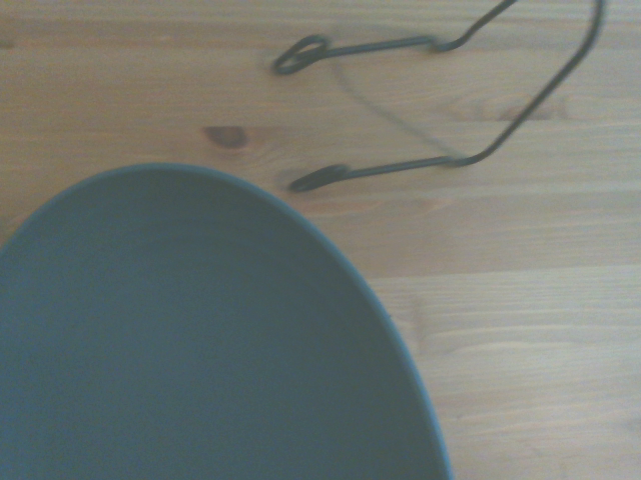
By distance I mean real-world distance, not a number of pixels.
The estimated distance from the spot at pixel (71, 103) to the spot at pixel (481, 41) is 0.250 meters.
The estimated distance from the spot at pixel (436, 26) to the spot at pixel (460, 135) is 0.071 meters.
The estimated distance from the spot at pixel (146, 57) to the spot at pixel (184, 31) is 0.028 meters.
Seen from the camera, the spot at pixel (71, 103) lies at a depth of 0.348 meters.
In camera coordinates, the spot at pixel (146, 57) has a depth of 0.357 meters.
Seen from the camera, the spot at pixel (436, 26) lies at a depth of 0.381 meters.
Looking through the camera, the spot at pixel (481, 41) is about 0.384 meters away.
